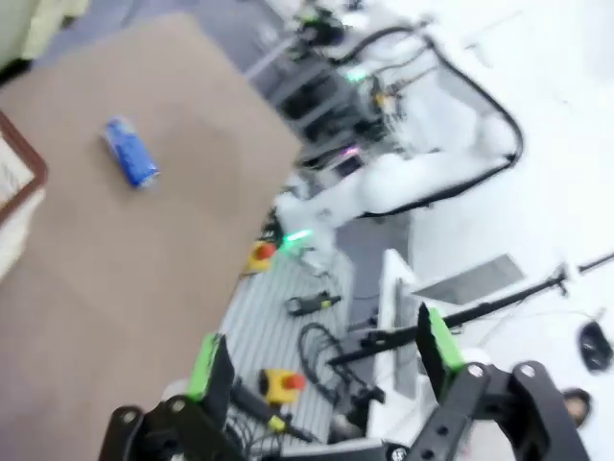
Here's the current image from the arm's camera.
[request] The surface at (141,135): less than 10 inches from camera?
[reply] Nope.
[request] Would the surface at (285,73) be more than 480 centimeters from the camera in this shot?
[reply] Nope.
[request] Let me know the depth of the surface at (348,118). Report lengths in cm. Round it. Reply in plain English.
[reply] The estimated depth of the surface at (348,118) from the camera is 263 centimeters.
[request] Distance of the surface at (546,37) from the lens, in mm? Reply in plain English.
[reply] The surface at (546,37) sits 3009 millimeters from the camera.
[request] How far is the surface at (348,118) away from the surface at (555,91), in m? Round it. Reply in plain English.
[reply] The distance separating the surface at (348,118) and the surface at (555,91) is roughly 3.17 meters.
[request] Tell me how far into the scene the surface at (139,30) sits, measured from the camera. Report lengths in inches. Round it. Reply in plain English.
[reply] The surface at (139,30) is at a depth of 27 inches.
